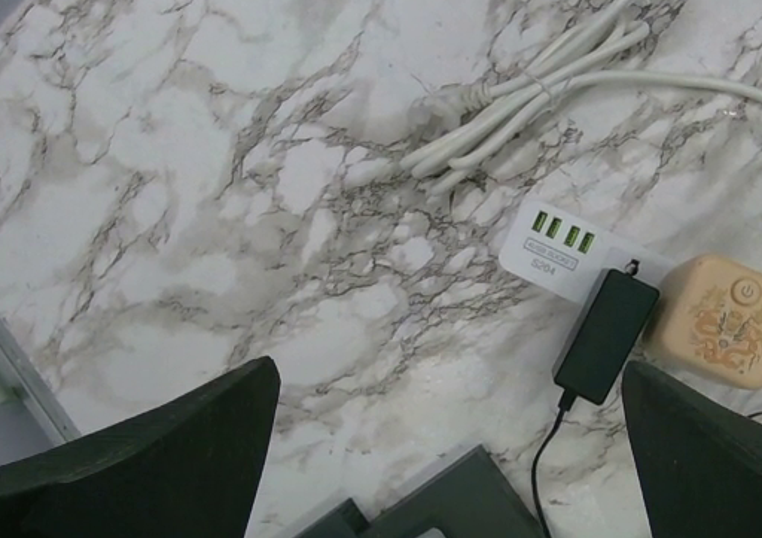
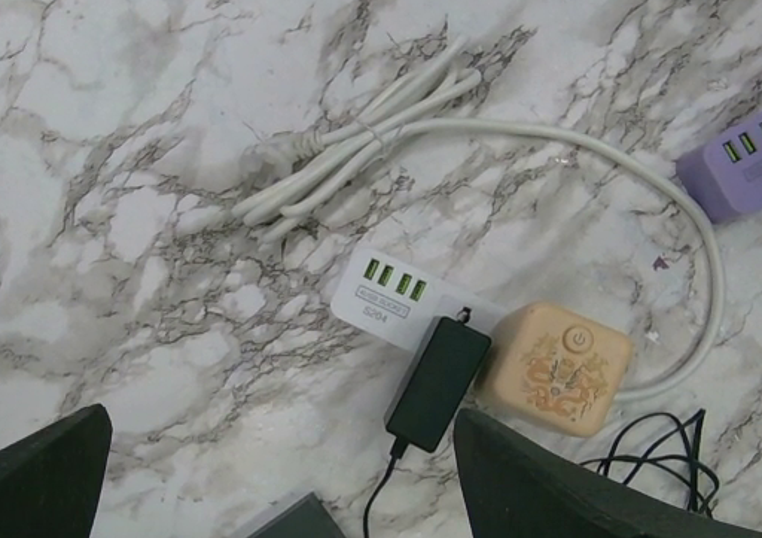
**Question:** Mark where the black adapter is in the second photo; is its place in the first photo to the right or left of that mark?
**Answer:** right

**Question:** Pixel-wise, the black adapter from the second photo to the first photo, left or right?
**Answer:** right

